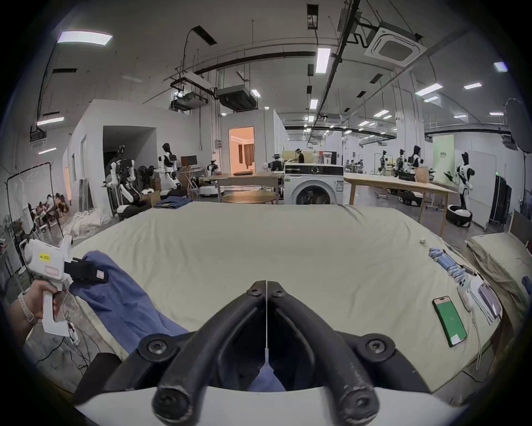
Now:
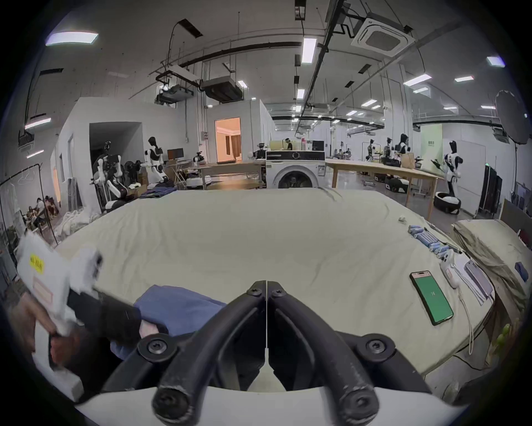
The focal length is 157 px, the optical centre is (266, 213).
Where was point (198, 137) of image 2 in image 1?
[212, 145]
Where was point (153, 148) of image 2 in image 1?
[167, 154]
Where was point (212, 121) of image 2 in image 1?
[225, 130]
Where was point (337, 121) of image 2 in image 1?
[349, 132]
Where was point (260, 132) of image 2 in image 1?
[274, 141]
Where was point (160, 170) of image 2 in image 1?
[173, 177]
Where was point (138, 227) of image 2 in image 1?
[156, 242]
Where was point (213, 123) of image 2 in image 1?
[227, 131]
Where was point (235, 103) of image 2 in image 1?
[249, 112]
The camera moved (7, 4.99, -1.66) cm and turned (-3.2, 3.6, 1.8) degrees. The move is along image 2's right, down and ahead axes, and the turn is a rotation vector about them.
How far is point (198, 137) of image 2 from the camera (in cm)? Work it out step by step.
In image 1: (212, 145)
Lens distortion: too large to triangulate
Estimated depth ≈ 540.1 cm
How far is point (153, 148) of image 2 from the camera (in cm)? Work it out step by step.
In image 1: (167, 154)
Lens distortion: too large to triangulate
Estimated depth ≈ 299.6 cm
